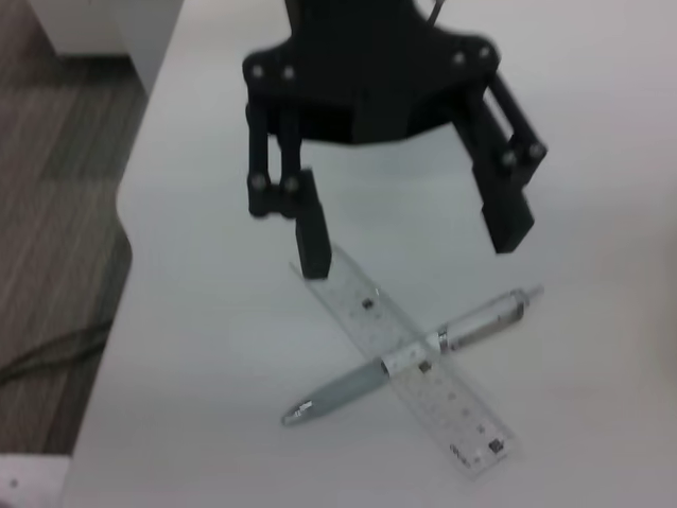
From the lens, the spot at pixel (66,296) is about 50.3 inches away.
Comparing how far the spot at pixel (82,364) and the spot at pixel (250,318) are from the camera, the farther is the spot at pixel (82,364).
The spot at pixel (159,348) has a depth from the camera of 13.5 inches.
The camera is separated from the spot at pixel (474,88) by 8.0 inches.
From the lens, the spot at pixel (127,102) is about 64.0 inches away.
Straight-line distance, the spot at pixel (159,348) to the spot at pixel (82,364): 36.6 inches.
